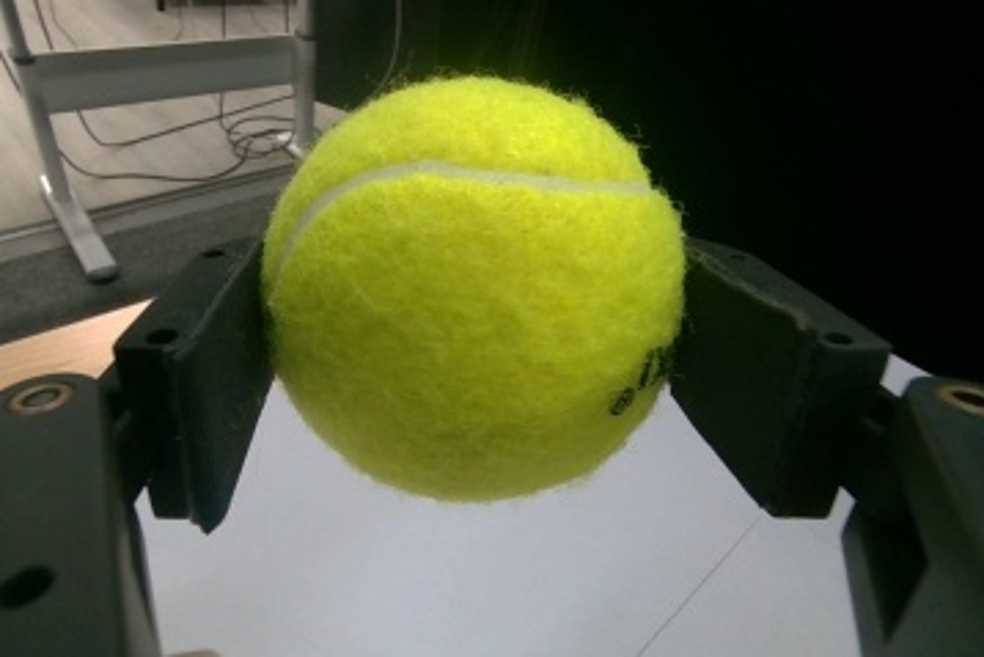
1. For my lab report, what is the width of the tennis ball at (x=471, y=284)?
6.8 cm
